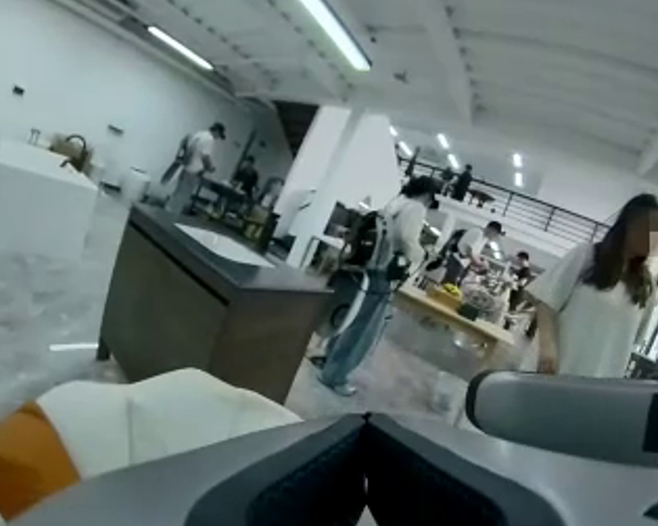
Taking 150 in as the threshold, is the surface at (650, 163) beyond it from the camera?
no

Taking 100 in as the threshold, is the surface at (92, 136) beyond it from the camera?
yes

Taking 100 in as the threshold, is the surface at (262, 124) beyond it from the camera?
yes

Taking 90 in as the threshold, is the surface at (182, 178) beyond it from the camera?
yes

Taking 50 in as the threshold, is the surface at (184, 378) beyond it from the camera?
no

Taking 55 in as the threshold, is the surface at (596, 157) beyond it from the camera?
yes

